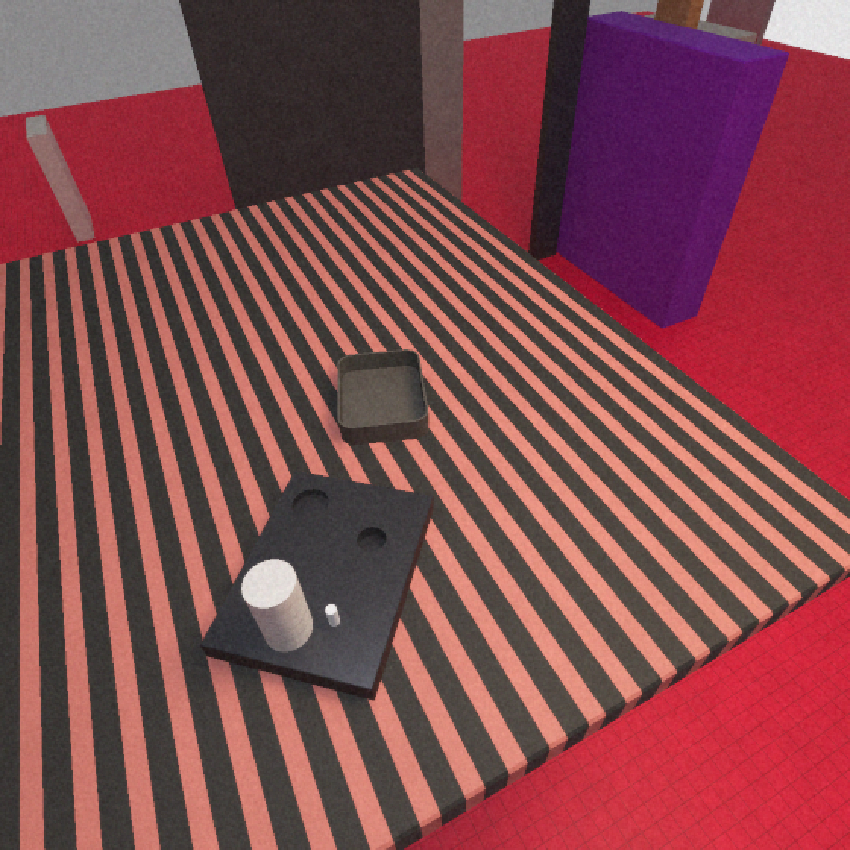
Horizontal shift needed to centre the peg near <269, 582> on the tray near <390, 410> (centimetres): 23cm
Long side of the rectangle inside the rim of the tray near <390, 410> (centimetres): 10cm
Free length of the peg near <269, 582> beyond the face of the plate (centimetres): 6cm
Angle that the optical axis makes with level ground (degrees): 45°
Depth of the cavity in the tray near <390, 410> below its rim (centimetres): 2cm
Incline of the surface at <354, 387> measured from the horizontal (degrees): 0°
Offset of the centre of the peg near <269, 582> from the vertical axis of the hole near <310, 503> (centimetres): 10cm
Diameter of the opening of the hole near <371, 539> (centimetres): 2cm
